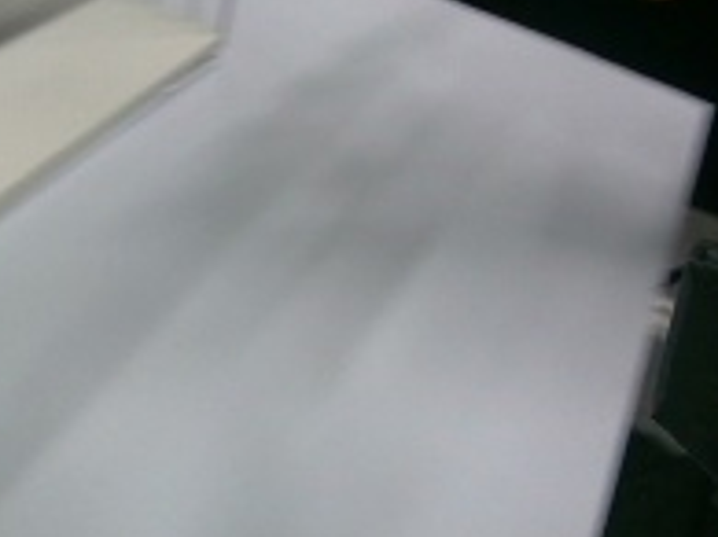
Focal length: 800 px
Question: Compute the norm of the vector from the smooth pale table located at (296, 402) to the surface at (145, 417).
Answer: 0.056 m.

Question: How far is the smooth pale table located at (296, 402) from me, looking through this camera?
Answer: 0.294 m.

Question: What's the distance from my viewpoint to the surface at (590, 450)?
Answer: 0.320 m.

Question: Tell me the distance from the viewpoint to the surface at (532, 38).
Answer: 0.560 m.

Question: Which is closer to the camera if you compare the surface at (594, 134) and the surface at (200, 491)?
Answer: The surface at (200, 491).

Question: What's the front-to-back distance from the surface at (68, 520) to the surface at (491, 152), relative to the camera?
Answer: 0.211 m.

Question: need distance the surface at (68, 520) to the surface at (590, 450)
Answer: 0.191 m.

